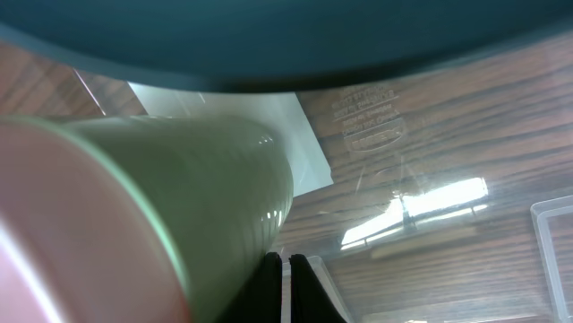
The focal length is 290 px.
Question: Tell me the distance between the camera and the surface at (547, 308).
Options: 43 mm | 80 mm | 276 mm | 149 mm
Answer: 149 mm

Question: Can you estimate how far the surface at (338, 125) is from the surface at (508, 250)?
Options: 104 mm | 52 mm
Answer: 104 mm

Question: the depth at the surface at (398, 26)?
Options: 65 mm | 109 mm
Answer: 109 mm

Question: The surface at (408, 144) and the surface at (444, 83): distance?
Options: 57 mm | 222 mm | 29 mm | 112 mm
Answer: 29 mm

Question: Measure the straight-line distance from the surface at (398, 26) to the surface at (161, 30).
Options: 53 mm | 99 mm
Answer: 99 mm

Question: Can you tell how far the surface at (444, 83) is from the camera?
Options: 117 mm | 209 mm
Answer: 117 mm

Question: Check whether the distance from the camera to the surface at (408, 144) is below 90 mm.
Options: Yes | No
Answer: No

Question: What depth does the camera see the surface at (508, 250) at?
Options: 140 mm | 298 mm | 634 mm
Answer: 140 mm

